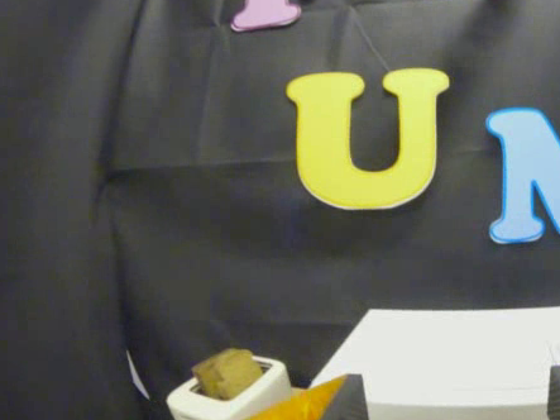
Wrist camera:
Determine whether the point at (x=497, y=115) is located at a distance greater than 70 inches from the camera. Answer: No.
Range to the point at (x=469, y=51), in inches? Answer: 30.3 inches.
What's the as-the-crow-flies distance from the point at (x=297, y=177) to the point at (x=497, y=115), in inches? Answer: 17.9 inches.
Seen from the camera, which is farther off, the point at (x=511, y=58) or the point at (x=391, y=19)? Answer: The point at (x=391, y=19).
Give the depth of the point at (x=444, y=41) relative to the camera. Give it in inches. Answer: 31.2 inches.
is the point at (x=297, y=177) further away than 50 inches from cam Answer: No.
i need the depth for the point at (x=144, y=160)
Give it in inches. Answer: 38.5 inches.
